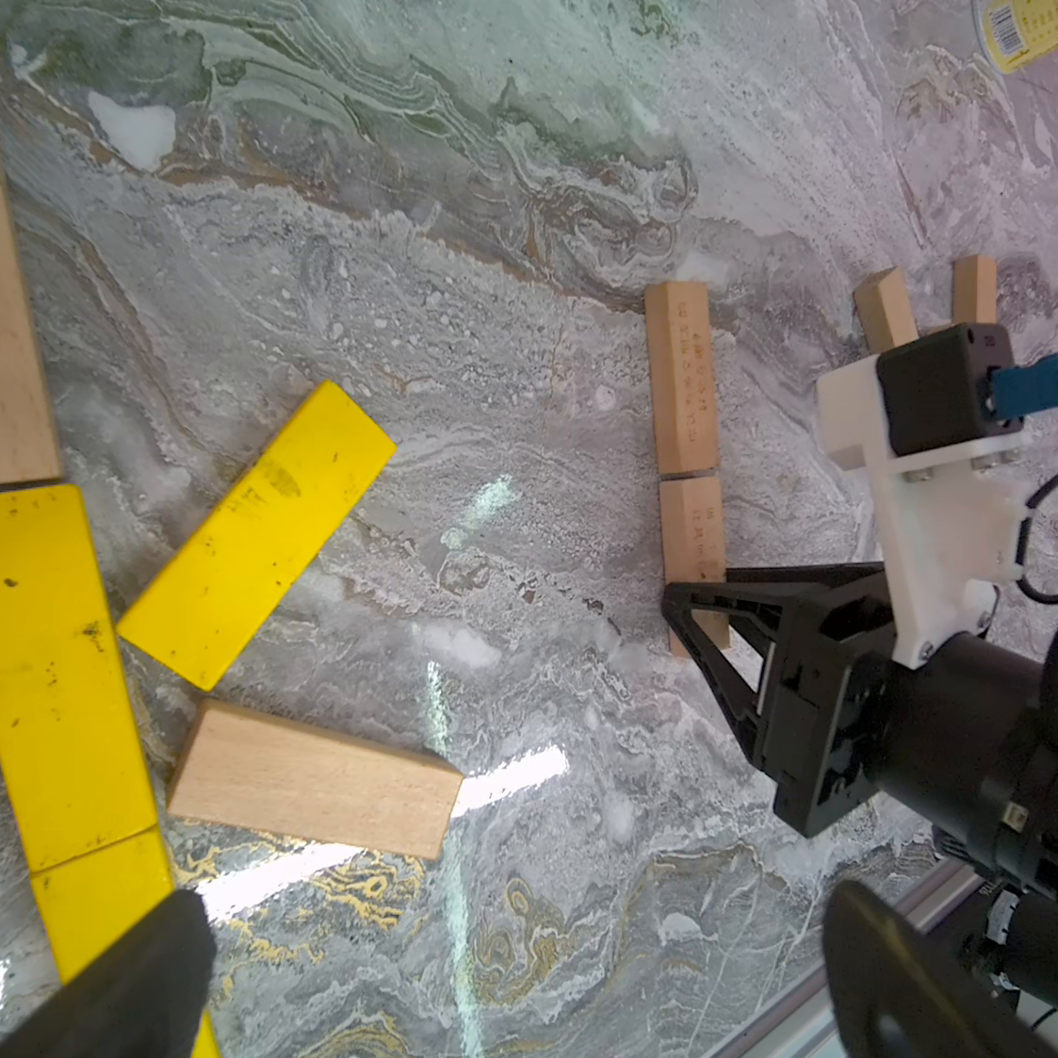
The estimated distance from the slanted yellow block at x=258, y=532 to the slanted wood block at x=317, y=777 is 0.074 meters.
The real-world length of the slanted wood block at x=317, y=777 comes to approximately 0.089 meters.
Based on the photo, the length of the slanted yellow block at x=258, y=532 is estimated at 0.089 meters.
